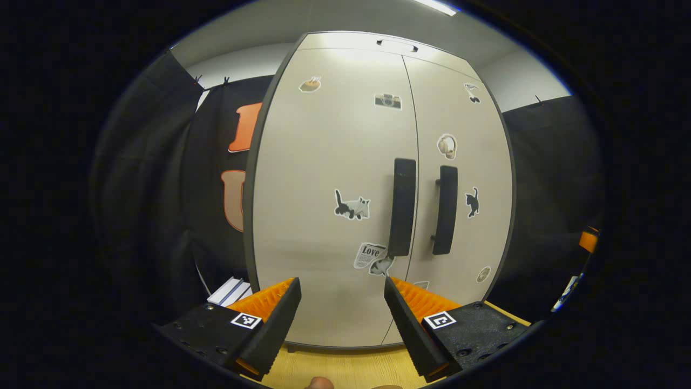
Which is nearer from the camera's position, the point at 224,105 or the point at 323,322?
the point at 323,322

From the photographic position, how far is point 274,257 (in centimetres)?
17.0

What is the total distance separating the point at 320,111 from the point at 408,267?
0.763 ft

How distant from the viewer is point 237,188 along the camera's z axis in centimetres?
46.0

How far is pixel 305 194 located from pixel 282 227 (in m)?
0.048

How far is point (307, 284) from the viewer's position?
17.1 cm

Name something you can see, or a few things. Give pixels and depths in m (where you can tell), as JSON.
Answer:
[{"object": "white box", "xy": [229, 290]}, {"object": "pale cabinet", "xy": [334, 178], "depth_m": 0.176}]

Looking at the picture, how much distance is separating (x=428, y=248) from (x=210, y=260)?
679 mm

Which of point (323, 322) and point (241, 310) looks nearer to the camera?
point (241, 310)

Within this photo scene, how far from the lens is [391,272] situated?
0.571 feet

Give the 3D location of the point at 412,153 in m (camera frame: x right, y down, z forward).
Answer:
(0.077, -0.055, 0.179)

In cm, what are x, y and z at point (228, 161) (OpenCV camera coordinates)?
(-38.1, -13.0, 46.0)

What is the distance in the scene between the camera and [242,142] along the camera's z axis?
1.495 feet

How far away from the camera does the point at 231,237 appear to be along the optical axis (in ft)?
1.532

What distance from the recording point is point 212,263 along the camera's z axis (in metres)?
0.447

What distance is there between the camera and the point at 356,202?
0.175m

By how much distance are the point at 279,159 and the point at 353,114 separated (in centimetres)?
10.3

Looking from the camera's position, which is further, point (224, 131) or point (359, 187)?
point (224, 131)
